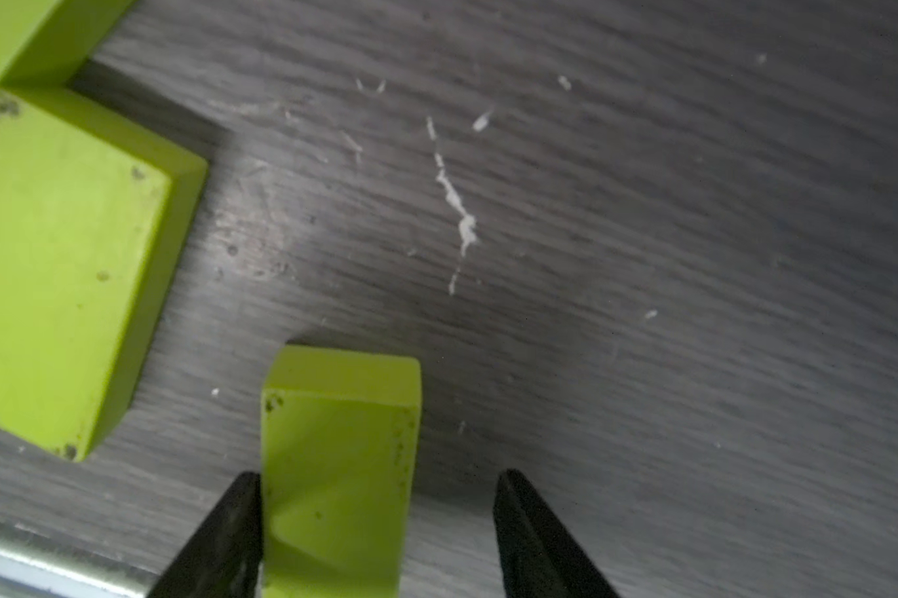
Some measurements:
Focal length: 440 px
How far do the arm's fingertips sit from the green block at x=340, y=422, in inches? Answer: 1.1 in
